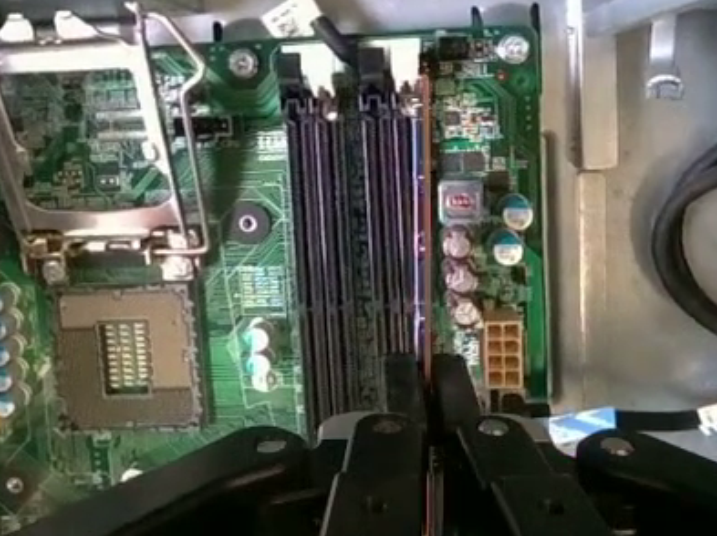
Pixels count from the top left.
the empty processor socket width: 3.8 centimetres
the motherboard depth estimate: 20.0 centimetres
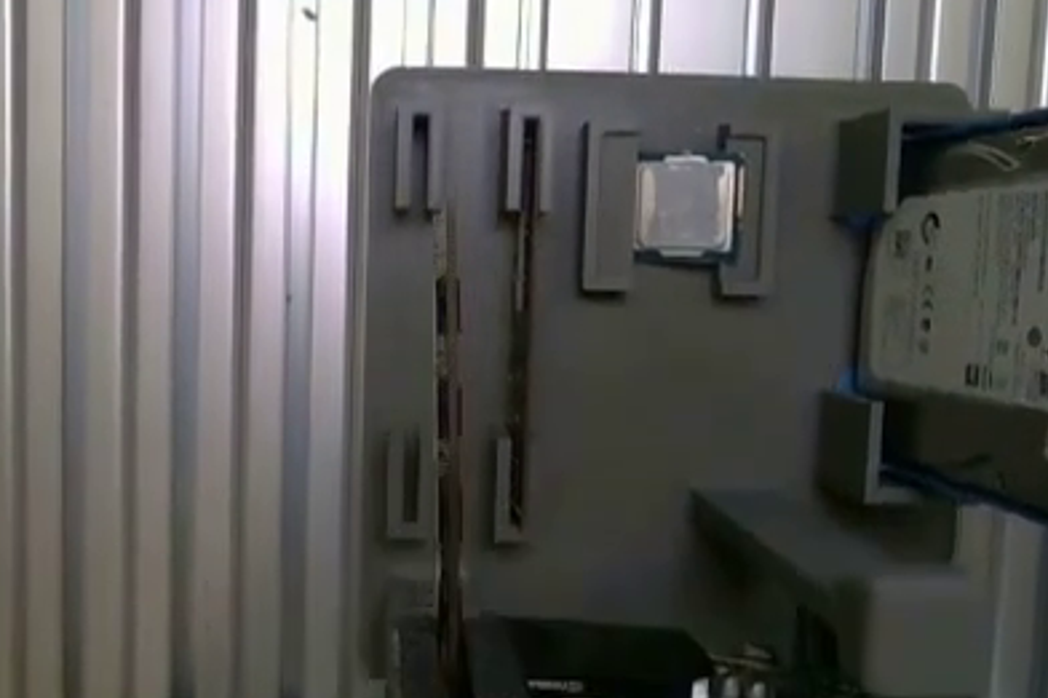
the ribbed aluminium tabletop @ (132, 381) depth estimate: 37.5 centimetres
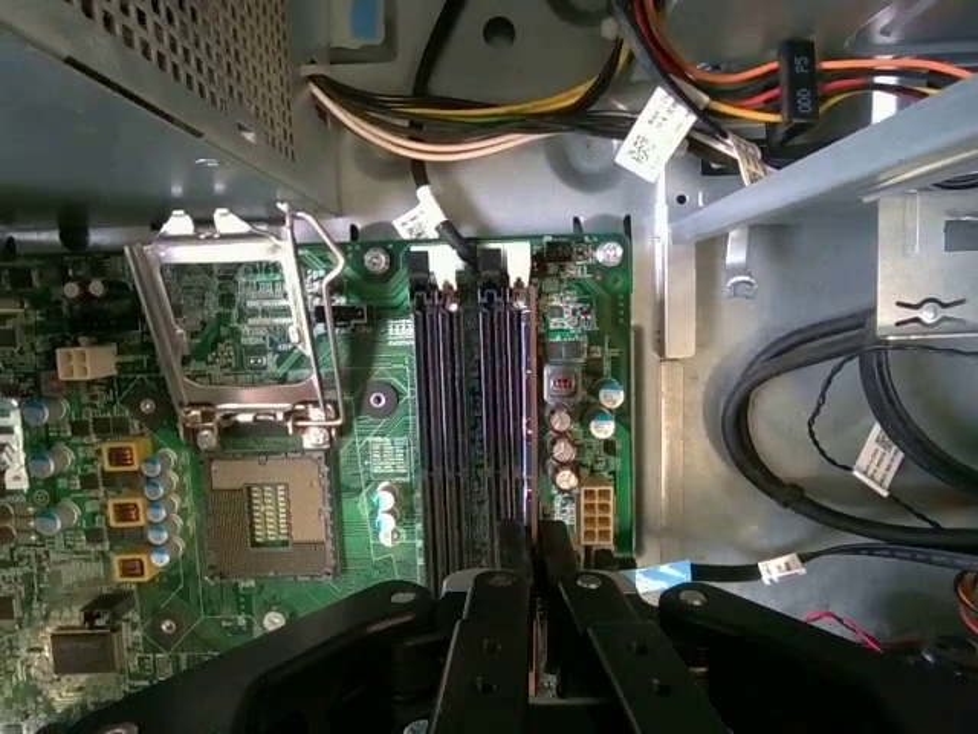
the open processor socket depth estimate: 19.5 centimetres
